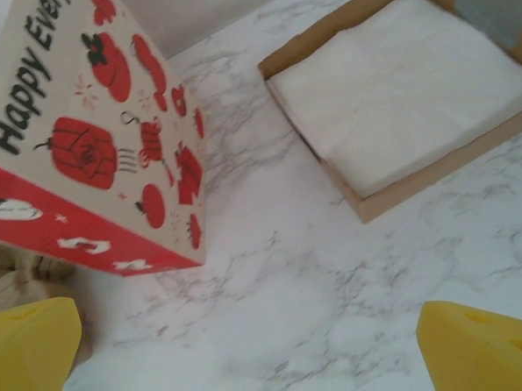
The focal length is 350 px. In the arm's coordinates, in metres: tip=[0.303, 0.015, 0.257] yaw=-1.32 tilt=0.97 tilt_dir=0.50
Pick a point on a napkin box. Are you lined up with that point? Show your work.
Napkin box: pixel (396, 84)
Spot straight below the gripper: (346, 354)
Gap right in the picture ~ 0.085 m
Gap up in the picture ~ 0.248 m
Picture right, in the arm's axes = (cos(yaw), sin(yaw)) = (cos(-1.32), sin(-1.32)) = (0.248, -0.969)
Picture up, in the arm's axes = (-sin(yaw), cos(yaw)) = (0.969, 0.248)
Move = gap right * picture right + gap up * picture up = 0.085 * (0.248, -0.969) + 0.248 * (0.969, 0.248) = (0.261, -0.021) m
New position = tip + move = (0.303, 0.015) + (0.261, -0.021) = (0.564, -0.006) m
Length of the move = sqrt(0.261**2 + (-0.021)**2) = 0.262 m
Lined up (within 0.02 m)? 0.262 >= 0.02, so no
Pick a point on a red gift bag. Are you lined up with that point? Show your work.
Red gift bag: pixel (89, 137)
Spot straight below the gripper: (346, 354)
Gap right in the picture ~ -0.133 m
Gap up in the picture ~ 0.125 m
Picture right, in the arm's axes = (cos(yaw), sin(yaw)) = (cos(-1.32), sin(-1.32)) = (0.248, -0.969)
Picture up, in the arm's axes = (-sin(yaw), cos(yaw)) = (0.969, 0.248)
Move = gap right * picture right + gap up * picture up = -0.133 * (0.248, -0.969) + 0.125 * (0.969, 0.248) = (0.088, 0.160) m
New position = tip + move = (0.303, 0.015) + (0.088, 0.160) = (0.391, 0.175) m
Length of the move = sqrt(0.088**2 + 0.160**2) = 0.183 m
Lined up (within 0.02 m)? 0.183 >= 0.02, so no
